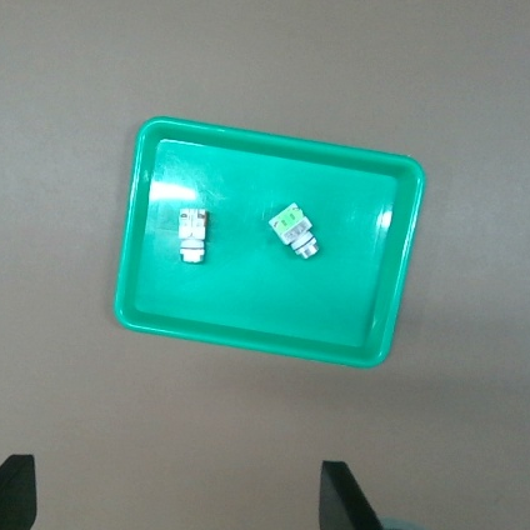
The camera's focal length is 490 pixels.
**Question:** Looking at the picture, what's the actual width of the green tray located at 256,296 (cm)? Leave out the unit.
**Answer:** 33.6

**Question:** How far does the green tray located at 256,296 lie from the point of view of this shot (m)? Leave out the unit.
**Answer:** 0.606

